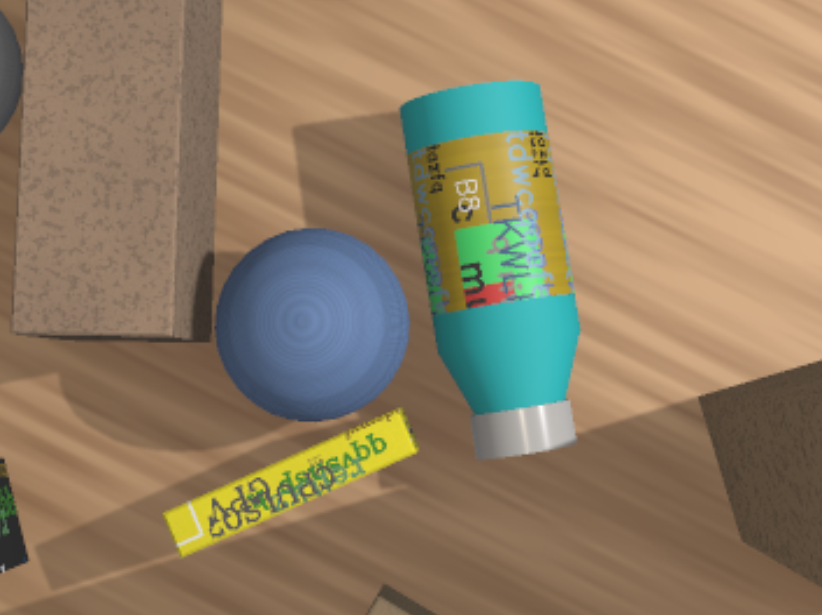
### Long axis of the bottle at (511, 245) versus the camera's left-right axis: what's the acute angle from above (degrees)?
81°.

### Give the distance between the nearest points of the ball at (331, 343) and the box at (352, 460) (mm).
4 mm.

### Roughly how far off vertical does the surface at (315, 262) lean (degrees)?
52°.

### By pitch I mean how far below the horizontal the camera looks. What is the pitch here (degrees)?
87°.

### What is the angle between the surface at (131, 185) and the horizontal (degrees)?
0°.

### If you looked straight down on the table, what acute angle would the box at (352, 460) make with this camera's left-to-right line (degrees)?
24°.

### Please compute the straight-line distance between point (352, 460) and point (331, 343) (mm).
38 mm.

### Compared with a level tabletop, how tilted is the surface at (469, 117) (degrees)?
5°.

